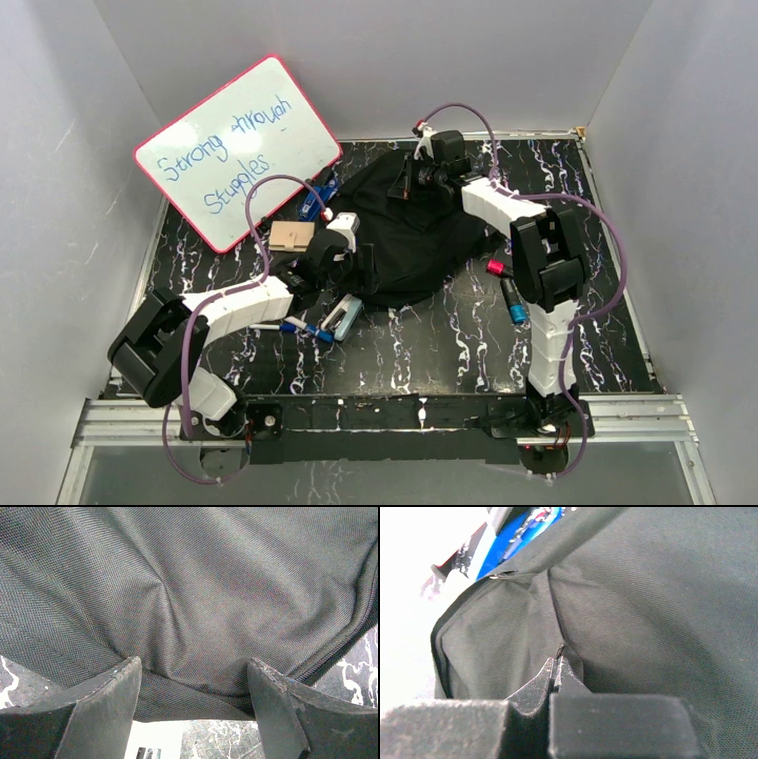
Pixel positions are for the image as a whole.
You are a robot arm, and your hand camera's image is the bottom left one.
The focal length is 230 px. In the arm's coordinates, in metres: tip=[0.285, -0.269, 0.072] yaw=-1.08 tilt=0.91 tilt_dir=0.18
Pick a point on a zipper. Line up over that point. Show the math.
Zipper: pixel (370, 607)
Spot straight below the gripper: (185, 659)
Offset right in the picture ≈ 0.154 m
Offset up in the picture ≈ 0.041 m
Picture right, in the arm's axes = (cos(yaw), sin(yaw)) = (cos(-1.08), sin(-1.08)) = (0.471, -0.882)
Picture up, in the arm's axes = (-sin(yaw), cos(yaw)) = (0.882, 0.471)
Move = offset right × picture right + offset up × picture up = 0.154 × (0.471, -0.882) + 0.041 × (0.882, 0.471) = (0.109, -0.117) m
Target = tip + move = (0.285, -0.269) + (0.109, -0.117) = (0.394, -0.386) m
Distance to move = √(0.109² + (-0.117)²) = 0.160 m
Lined up before moving (within 0.02 m)? 0.160 ≥ 0.02, so no
